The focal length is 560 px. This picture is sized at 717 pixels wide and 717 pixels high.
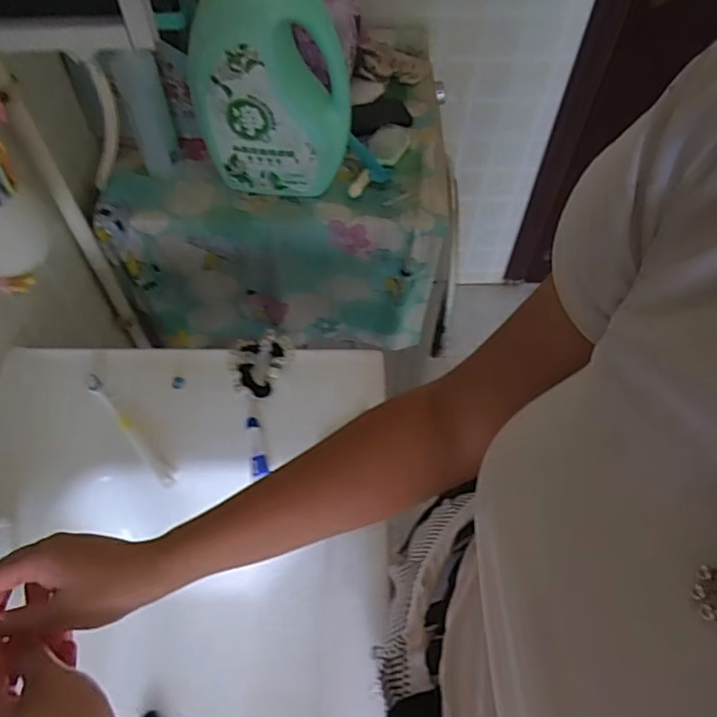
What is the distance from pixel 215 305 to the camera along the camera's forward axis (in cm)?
102.2

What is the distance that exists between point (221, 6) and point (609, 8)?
2.869 ft

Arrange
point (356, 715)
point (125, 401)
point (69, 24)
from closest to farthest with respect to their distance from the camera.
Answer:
point (69, 24) < point (356, 715) < point (125, 401)

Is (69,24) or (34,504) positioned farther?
(34,504)

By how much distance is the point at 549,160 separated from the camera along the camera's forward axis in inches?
59.42

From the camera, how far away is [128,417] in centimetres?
65.9

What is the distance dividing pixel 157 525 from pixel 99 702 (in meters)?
0.285

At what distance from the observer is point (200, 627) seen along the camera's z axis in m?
0.648

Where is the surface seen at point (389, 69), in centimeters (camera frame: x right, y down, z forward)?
(5.9, -55.0, 106.4)

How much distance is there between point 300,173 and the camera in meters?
0.864

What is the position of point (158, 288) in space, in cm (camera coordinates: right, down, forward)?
(-34.9, -12.2, 97.3)

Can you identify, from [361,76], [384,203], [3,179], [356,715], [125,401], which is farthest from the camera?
[361,76]

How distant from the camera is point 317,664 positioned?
58.8 centimetres

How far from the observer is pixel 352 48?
103.6cm

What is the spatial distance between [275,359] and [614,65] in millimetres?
1130

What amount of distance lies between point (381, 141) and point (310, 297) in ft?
0.963

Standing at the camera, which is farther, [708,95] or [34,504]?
[34,504]

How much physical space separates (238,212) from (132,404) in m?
0.368

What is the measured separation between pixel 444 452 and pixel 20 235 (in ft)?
1.857

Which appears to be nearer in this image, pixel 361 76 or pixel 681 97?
pixel 681 97

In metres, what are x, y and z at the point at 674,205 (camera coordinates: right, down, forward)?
(0.115, -0.056, 0.206)

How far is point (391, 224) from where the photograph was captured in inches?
34.68

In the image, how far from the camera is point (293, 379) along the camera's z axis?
68.1 centimetres
